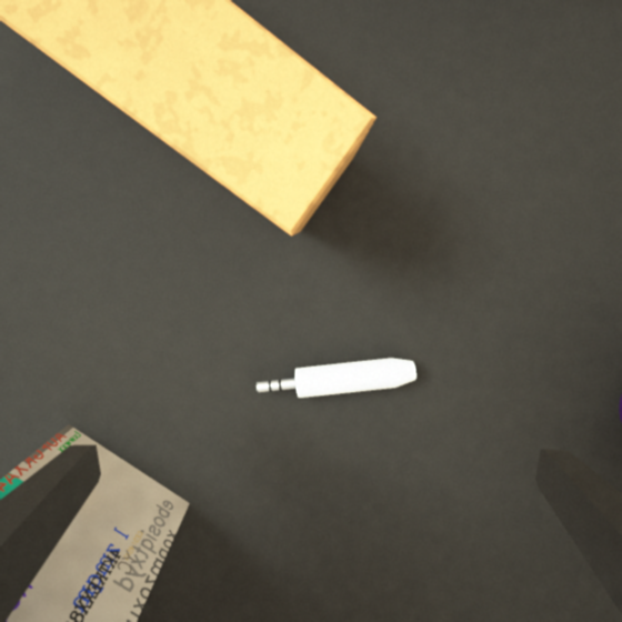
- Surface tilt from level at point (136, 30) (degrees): 0°
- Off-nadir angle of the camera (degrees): 11°
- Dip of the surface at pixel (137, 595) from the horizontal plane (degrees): 90°
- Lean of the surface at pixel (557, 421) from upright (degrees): 90°
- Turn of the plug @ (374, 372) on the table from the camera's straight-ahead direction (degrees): 81°
